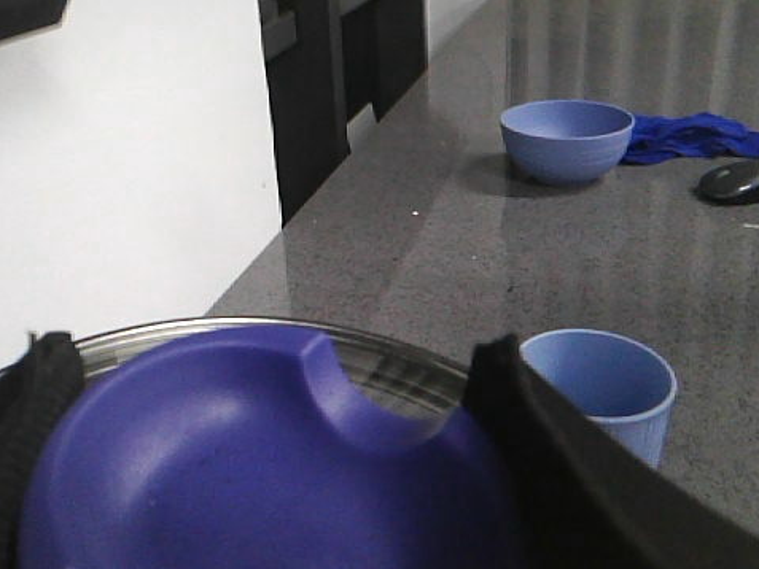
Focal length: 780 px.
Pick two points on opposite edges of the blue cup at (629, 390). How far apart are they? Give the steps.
True size ≈ 7.5 cm
Endpoints: (557, 330), (669, 423)
Size in the image = √((669 − 557)² + (423 − 330)²) = 146 px
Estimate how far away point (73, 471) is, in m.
0.10
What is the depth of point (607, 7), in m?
1.86
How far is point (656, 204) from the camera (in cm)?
83.4
